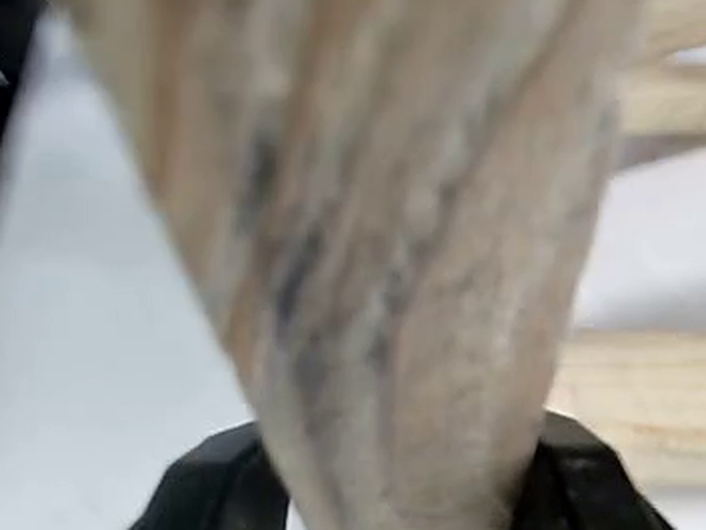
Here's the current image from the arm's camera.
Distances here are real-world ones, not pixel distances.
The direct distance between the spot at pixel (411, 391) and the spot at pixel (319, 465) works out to 0.6 inches.
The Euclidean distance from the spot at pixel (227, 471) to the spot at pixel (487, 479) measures 1.2 inches.
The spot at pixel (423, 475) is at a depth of 2.6 inches.
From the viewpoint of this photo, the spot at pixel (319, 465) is 2.6 inches away.
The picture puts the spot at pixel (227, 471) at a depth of 2.7 inches.
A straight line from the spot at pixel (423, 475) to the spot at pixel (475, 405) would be 0.5 inches long.
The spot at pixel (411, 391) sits 2.4 inches from the camera.
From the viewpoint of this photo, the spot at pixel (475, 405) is 2.4 inches away.
